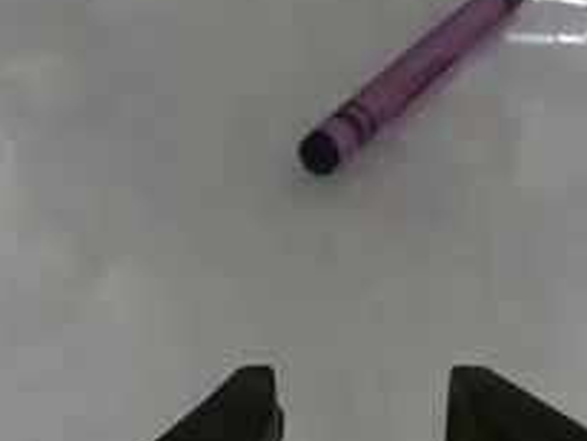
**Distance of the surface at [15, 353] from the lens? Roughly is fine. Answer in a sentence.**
The depth is 6 inches.

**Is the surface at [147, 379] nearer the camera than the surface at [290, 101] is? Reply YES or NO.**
YES

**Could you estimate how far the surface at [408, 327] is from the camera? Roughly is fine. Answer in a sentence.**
That's 7 inches.

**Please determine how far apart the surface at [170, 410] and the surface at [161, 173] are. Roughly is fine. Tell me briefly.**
Looks like 2 inches.

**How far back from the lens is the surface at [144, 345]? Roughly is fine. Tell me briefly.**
Somewhere near 6 inches.

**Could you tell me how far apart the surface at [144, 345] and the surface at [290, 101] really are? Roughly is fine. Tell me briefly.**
Around 3 inches.

